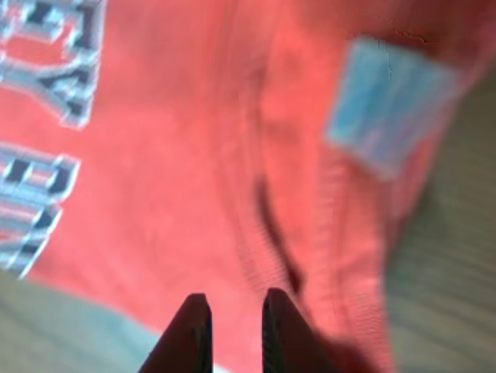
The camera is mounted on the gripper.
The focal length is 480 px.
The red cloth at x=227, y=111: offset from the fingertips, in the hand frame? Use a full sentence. To land the fingertips on the red cloth, translate the gripper 0.1 inches to the left, 0.4 inches up and 4.1 inches forward.
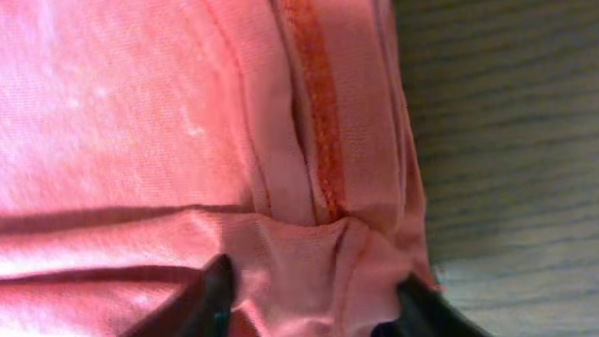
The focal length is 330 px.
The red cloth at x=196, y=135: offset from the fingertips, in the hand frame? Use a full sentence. To land the fingertips on the red cloth, translate the gripper 1.1 inches to the left, 1.6 inches up and 0.4 inches forward.
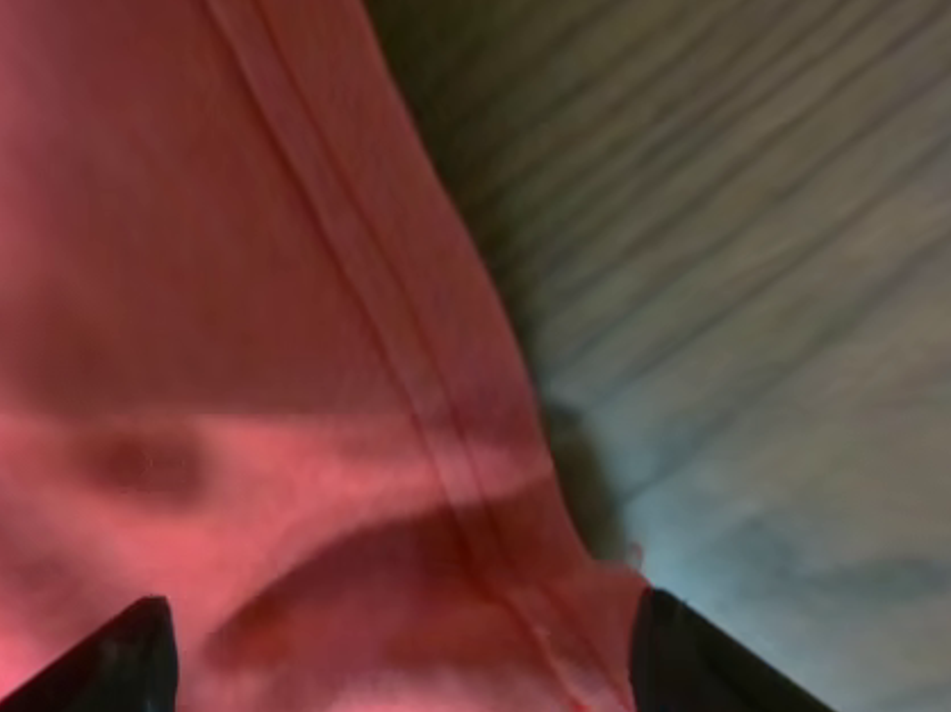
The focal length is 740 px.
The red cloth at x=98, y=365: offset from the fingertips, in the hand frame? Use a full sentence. To land the fingertips on the red cloth, translate the gripper 1.8 inches to the left, 1.1 inches up and 1.2 inches forward.
